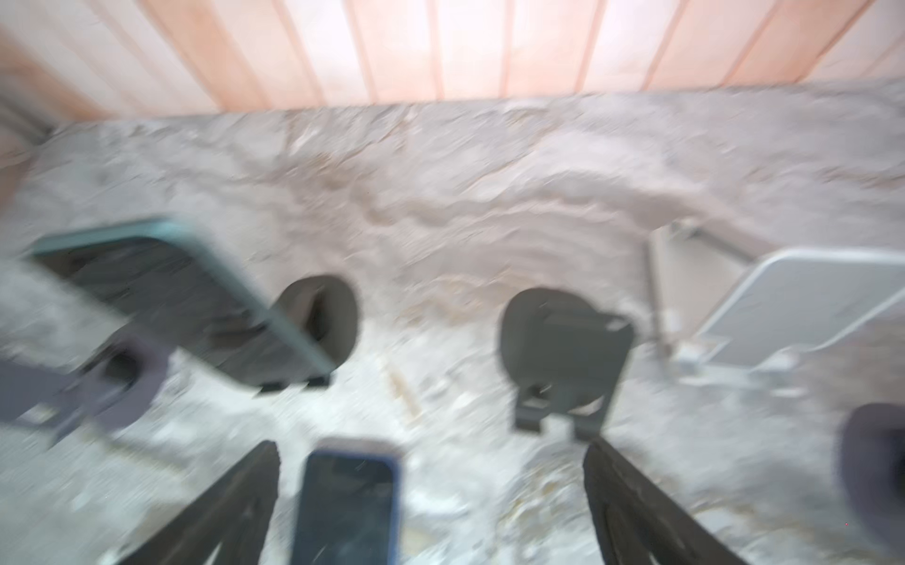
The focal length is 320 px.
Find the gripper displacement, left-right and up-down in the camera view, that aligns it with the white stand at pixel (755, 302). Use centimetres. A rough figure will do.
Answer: You'd go 17 centimetres right and 0 centimetres up.
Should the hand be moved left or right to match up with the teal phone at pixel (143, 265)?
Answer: Left, judging by the image.
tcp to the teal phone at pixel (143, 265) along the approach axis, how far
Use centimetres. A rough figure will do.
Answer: Still 5 centimetres.
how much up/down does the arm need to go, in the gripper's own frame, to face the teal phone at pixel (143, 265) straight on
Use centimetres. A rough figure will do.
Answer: Just 3 centimetres up.
